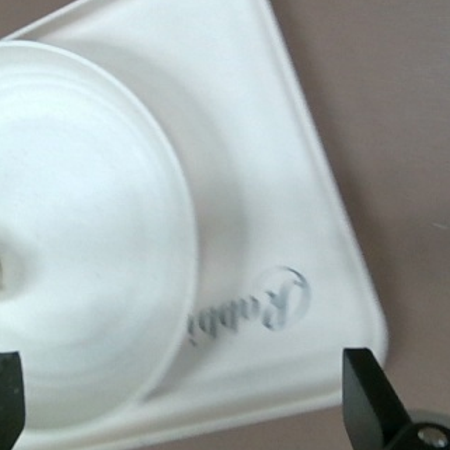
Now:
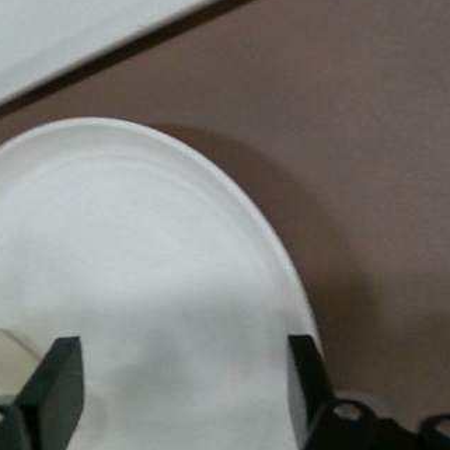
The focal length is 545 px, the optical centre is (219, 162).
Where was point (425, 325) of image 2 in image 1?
out of view
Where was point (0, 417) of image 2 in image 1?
on the gripper
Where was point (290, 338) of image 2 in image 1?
on the gripper
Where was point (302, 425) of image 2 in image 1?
on the gripper
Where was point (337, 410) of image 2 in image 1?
on the gripper
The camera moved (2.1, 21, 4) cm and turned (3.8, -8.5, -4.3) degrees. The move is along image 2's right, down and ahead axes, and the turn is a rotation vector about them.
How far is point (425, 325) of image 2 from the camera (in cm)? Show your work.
In image 1: out of view, so can't triangulate
Depth ≈ 18.6 cm
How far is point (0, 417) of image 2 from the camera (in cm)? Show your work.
In image 1: it moves with the camera, so can't triangulate
Depth ≈ 11.2 cm
